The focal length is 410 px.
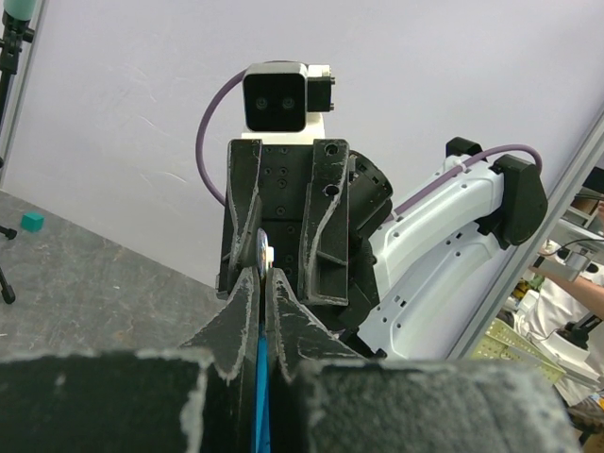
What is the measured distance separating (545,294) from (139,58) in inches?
54.47

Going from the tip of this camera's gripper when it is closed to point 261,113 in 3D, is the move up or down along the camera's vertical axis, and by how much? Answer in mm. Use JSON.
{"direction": "up", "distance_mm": 96}

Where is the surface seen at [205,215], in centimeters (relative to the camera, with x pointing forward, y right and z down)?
(80.1, -19.4, -2.2)

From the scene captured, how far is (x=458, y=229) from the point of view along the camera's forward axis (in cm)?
48.7

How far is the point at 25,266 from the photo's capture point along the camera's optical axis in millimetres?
583

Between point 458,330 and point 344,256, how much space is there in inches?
26.43

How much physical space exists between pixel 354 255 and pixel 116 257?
1.778ft

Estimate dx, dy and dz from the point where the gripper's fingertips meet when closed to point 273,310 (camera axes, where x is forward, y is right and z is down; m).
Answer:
(-0.046, 0.007, 0.002)

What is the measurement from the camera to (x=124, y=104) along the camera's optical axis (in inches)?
30.00

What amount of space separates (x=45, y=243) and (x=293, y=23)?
57.7 centimetres

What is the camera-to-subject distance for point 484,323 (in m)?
0.80

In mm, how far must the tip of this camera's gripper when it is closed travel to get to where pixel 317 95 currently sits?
165

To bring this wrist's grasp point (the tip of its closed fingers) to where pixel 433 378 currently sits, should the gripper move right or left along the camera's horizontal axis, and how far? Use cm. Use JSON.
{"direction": "right", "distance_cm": 2.4}

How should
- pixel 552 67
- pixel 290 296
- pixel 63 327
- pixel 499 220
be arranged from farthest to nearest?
1. pixel 552 67
2. pixel 63 327
3. pixel 499 220
4. pixel 290 296

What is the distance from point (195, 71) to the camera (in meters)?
0.74

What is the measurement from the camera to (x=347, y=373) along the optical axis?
33 mm

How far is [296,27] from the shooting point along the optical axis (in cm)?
71.9

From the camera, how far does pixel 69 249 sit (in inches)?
26.90

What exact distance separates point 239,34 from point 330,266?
626mm

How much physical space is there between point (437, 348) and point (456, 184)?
506 mm

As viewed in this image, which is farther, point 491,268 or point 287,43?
point 491,268

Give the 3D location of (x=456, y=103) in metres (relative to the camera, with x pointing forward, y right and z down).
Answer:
(0.734, 0.268, -0.215)

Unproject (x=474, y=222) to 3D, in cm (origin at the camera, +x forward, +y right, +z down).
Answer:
(48.6, 19.7, -0.5)

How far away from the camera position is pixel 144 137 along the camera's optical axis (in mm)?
773

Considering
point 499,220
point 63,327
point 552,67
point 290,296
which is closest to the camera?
point 290,296

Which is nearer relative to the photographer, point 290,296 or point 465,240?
point 290,296

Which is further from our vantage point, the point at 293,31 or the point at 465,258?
the point at 293,31
